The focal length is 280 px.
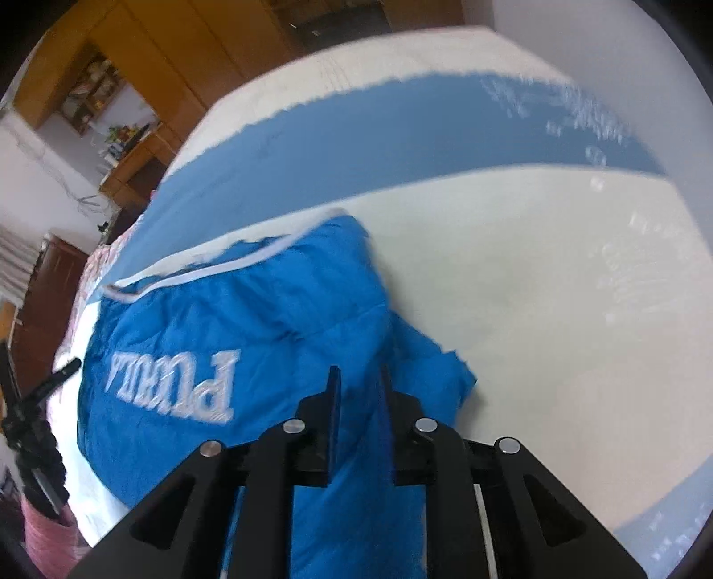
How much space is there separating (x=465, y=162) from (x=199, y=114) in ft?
6.556

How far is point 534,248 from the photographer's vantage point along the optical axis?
0.181 m

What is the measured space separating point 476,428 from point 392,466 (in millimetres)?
108

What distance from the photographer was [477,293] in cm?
18.2

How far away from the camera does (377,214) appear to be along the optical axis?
0.238 m

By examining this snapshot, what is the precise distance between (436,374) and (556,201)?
7.83 inches

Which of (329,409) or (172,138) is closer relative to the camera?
(329,409)

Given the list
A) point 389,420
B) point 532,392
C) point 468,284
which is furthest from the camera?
point 468,284

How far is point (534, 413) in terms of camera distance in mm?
138

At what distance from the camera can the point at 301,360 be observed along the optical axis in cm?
16.9

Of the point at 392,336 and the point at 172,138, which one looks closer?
the point at 392,336

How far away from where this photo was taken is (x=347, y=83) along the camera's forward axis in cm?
39.4

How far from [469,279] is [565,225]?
110 millimetres

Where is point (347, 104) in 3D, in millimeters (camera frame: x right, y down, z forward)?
(-14, -316, 350)

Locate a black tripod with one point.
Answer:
(27, 428)

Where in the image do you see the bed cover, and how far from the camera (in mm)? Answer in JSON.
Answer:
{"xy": [535, 290], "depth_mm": 169}

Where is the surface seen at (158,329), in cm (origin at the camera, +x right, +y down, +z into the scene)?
(-20.3, 2.7, 22.8)

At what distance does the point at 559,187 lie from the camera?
192 millimetres

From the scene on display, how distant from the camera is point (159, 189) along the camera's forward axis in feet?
1.581
